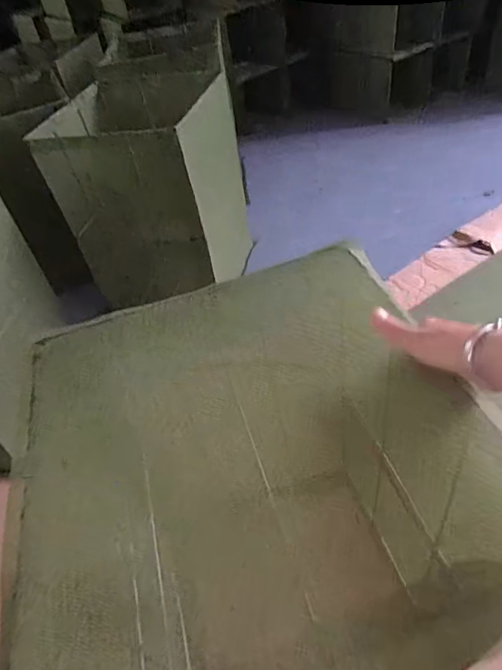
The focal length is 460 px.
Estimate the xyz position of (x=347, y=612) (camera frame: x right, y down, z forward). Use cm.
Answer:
(6.5, 18.6, 30.5)

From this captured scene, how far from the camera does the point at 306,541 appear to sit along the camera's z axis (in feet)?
1.136

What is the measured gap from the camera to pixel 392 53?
2060 mm

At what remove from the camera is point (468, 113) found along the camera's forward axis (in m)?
2.243

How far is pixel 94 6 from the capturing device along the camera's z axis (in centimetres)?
218.5

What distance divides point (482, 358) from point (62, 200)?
3.921 feet

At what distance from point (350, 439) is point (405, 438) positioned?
0.046 metres

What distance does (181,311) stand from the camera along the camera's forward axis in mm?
546

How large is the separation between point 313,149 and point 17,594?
218.8cm

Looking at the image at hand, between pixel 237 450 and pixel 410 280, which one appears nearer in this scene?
pixel 237 450

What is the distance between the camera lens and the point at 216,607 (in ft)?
1.065

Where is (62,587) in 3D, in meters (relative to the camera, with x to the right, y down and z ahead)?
(-0.139, 0.187, 0.336)

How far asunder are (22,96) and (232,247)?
0.920 m

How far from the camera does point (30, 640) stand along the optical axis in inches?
12.46

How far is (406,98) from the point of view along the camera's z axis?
2227 mm

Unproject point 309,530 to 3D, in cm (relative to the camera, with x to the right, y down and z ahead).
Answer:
(4.5, 15.1, 35.2)

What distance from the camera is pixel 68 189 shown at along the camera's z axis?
1.217 meters

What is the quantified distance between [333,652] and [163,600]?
0.122 m

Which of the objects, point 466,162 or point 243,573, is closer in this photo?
point 243,573

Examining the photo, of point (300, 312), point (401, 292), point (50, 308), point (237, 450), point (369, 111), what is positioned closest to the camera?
point (237, 450)

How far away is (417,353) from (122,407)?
0.284m

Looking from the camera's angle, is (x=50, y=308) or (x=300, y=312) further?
(x=50, y=308)

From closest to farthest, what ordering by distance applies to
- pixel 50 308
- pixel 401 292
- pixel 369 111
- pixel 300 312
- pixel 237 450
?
pixel 237 450
pixel 300 312
pixel 50 308
pixel 401 292
pixel 369 111
